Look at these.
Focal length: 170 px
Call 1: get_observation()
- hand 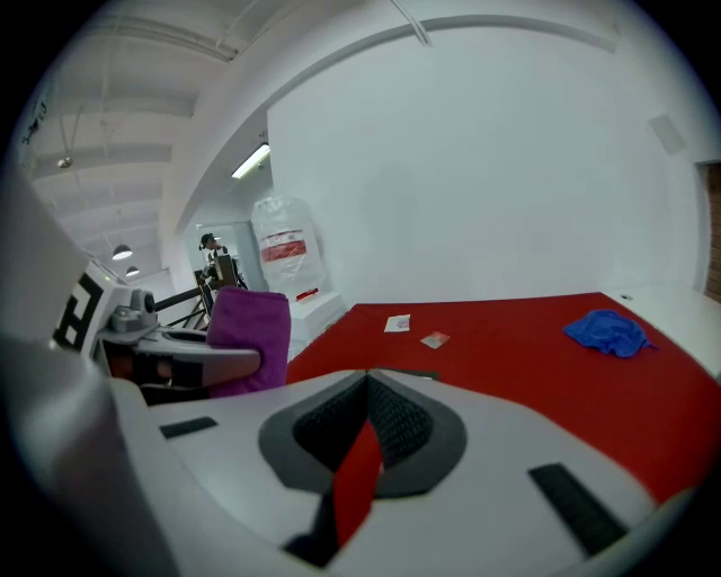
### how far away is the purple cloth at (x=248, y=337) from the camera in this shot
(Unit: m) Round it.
0.14 m

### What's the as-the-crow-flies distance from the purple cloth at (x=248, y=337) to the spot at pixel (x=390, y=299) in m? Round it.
0.69 m

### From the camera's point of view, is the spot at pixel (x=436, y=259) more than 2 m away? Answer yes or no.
no

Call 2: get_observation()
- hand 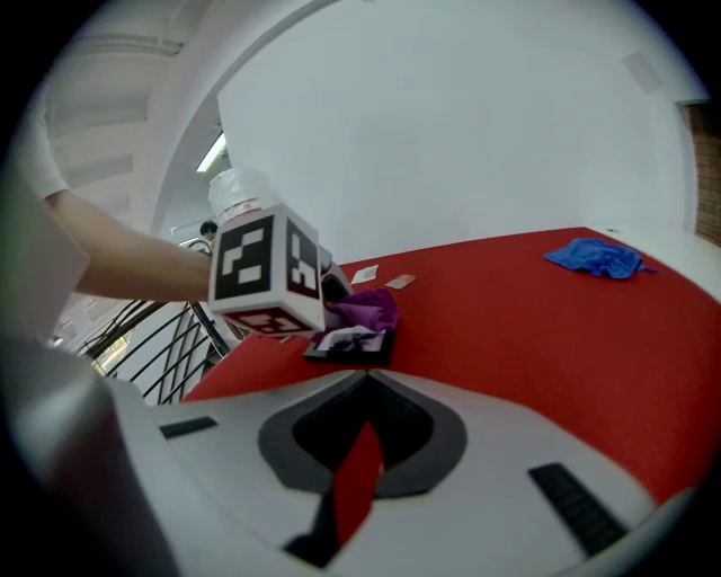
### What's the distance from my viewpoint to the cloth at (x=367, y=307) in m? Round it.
0.23 m

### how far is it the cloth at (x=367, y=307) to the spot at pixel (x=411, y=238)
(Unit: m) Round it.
0.51 m

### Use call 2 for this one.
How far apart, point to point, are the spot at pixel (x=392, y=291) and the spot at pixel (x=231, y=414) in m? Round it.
0.41 m

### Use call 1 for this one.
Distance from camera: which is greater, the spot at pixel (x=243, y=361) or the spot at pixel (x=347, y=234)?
the spot at pixel (x=347, y=234)

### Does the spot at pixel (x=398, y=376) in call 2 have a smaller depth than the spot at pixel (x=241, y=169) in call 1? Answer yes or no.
yes

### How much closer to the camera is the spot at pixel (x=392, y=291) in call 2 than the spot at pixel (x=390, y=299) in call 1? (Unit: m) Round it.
0.36 m

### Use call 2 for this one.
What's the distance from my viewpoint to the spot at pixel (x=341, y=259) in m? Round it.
0.79 m

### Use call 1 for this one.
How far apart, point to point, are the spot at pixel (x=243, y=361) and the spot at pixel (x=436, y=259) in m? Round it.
0.69 m

